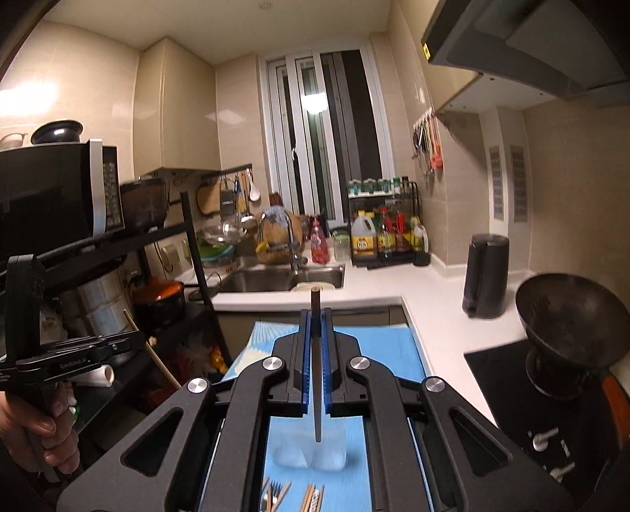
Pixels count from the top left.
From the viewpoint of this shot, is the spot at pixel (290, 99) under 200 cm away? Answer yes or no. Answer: Yes.
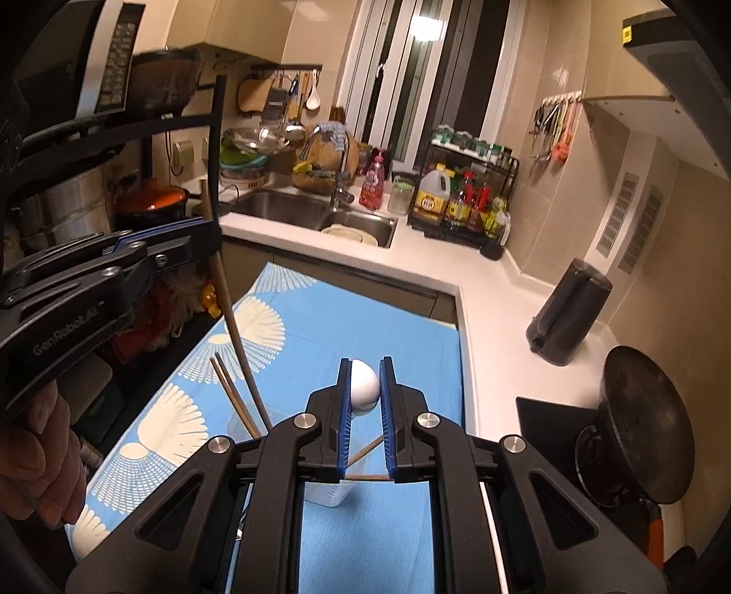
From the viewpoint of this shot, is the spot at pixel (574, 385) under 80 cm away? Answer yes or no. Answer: Yes.
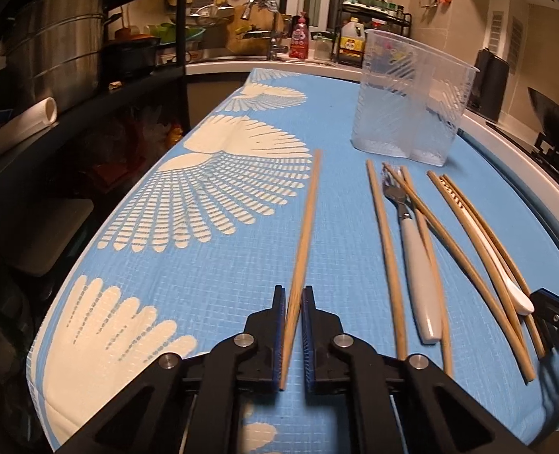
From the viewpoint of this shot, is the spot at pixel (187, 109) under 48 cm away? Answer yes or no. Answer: No.
